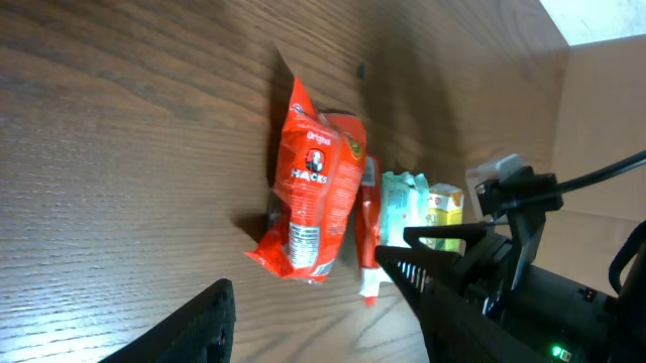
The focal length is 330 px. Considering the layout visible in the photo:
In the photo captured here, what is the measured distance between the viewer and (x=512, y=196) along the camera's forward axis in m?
0.194

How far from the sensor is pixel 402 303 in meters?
0.433

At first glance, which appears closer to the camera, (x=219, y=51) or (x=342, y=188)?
(x=219, y=51)

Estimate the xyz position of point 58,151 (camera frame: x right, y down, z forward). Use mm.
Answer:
(-143, -16, 174)

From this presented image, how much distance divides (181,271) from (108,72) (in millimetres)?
135

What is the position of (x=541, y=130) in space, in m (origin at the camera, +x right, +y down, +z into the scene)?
(0.495, -0.118, 0.744)

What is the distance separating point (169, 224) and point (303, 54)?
0.557 ft

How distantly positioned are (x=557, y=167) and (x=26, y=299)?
3.213 feet

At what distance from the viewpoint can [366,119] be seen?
13.34 inches

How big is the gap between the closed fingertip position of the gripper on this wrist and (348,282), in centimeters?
26.9

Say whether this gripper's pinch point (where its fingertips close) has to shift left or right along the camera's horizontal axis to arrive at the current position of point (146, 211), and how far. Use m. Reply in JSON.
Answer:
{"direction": "left", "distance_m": 0.113}

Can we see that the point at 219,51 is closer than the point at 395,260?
Yes

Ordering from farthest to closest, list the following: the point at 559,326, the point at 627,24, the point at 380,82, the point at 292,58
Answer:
the point at 627,24 → the point at 380,82 → the point at 292,58 → the point at 559,326

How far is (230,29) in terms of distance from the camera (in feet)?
0.752

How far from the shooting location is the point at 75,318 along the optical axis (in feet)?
0.620

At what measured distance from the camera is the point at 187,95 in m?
0.216

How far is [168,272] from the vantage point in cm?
22.2

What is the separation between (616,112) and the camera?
2.434 feet

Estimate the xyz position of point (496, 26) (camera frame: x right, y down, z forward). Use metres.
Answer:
(0.274, -0.250, 0.522)

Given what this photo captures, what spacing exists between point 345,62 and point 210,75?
0.135 metres

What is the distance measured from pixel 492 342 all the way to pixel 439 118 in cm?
41.1

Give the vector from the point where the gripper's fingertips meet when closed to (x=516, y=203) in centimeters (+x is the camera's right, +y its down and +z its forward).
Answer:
(11.5, -2.1, 9.9)

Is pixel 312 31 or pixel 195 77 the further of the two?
pixel 312 31

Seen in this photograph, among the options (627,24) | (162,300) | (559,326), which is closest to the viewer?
(559,326)

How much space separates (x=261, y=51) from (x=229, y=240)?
0.146 metres

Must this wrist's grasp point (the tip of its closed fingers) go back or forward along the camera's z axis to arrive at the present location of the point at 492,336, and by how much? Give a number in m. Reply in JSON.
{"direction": "back", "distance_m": 0.033}

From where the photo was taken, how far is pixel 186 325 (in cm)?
6.7
